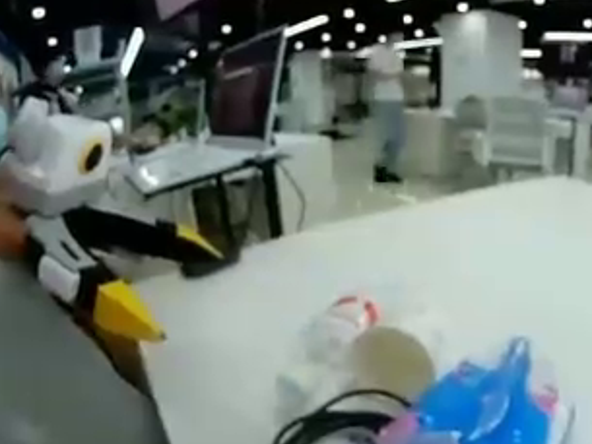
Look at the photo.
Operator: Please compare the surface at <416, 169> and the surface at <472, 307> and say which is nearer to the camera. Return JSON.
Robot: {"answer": "surface at <472, 307>"}
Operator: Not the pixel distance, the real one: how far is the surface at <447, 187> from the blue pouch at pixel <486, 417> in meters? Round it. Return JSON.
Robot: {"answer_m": 4.1}
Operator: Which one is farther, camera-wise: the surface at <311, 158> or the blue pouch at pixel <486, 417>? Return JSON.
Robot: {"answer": "surface at <311, 158>"}
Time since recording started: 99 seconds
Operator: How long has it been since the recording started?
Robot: 99 seconds
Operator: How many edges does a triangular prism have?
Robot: A triangular prism has nine edges.
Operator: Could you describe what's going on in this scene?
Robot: A robotic gripper with yellow-tipped fingers is beside a white table that holds a few items, including a shiny blue package and a black cable. Behind it, an open laptop sits on a stand and a person stands in a large, brightly lit indoor space with white furniture.
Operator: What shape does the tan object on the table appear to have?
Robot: Round
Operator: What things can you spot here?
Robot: Gripper, table, laptop, blue package, black cable, tan round object, person, chairs
